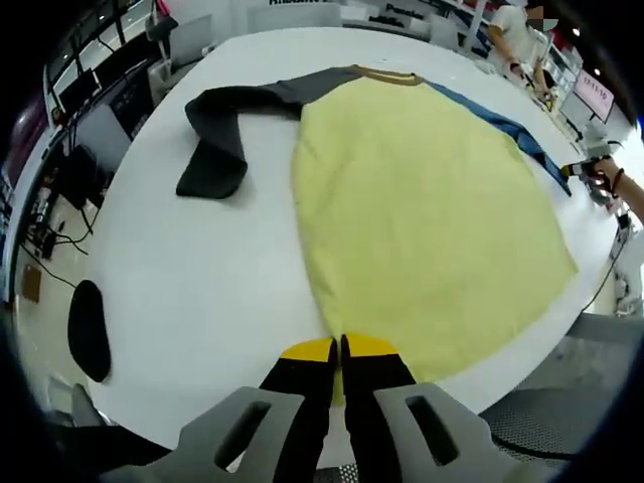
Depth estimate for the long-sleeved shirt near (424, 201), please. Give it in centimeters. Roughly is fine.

16 cm

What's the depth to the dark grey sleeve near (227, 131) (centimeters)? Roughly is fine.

19 cm

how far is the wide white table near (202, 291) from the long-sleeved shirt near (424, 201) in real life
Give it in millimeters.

187 mm

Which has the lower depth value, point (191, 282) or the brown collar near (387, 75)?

point (191, 282)

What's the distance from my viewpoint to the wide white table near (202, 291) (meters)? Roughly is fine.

0.13 m

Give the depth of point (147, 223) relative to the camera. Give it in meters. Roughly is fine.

0.15 m

